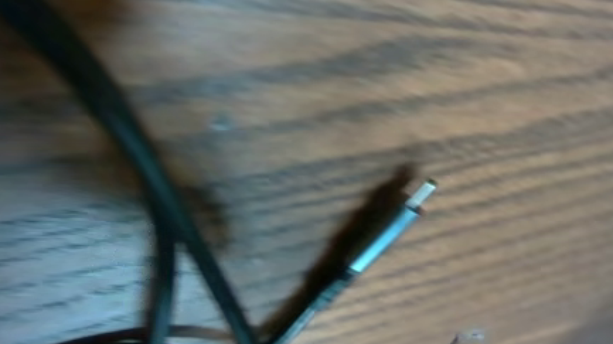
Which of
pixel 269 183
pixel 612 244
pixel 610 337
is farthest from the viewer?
pixel 610 337

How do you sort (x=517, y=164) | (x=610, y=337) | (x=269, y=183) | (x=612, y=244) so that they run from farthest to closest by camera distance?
(x=610, y=337)
(x=612, y=244)
(x=517, y=164)
(x=269, y=183)

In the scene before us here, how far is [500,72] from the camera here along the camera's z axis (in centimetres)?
10.5

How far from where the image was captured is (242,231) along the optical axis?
0.340 feet

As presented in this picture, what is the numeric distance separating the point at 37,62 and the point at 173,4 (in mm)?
22

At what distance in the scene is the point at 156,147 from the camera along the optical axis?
0.087 m

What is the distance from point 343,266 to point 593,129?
0.084m

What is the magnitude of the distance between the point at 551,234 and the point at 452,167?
0.200 feet

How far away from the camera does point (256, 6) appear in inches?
3.17

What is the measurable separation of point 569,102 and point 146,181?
0.106m

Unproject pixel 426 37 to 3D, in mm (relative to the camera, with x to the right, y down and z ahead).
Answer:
(25, -27, 94)

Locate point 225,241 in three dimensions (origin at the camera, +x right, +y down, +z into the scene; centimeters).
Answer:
(-1.7, 1.5, 10.3)

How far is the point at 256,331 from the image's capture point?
122 mm

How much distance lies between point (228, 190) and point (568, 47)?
0.088 metres

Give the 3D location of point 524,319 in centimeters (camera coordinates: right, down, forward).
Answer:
(8.8, 6.0, 17.4)

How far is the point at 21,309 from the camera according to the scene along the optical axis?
0.095m

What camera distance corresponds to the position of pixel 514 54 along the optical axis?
4.07 inches

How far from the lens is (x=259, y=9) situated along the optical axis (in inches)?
3.18

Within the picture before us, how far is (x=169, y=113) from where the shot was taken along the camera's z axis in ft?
0.279

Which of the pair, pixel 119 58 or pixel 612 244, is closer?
pixel 119 58

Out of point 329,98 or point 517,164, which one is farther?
point 517,164

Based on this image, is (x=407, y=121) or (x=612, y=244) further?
(x=612, y=244)

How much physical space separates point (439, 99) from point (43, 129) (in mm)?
77
